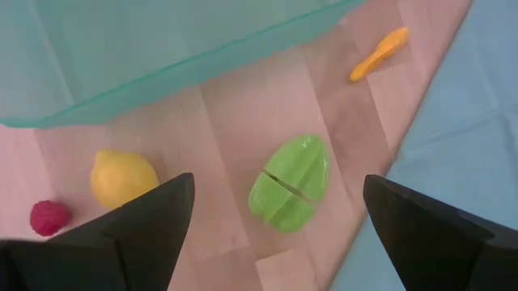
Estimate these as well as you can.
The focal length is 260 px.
the flat light-blue cloth at pixel (461, 121) side relative to gripper (left/right): right
the yellow toy lemon at pixel (123, 179) distance along gripper axis: 0.06 meters
the yellow toy lemon at pixel (123, 179) horizontal side vs hand: left
